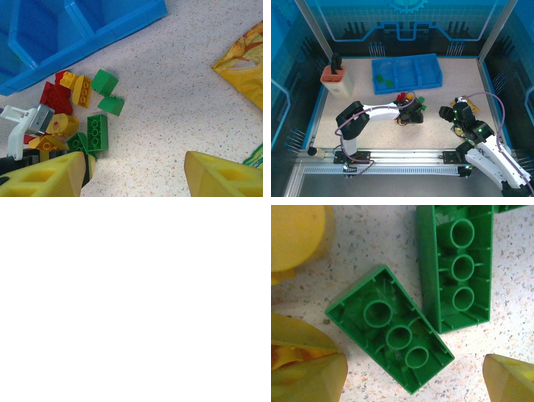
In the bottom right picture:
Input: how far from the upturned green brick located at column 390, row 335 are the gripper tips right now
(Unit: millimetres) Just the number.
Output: 21
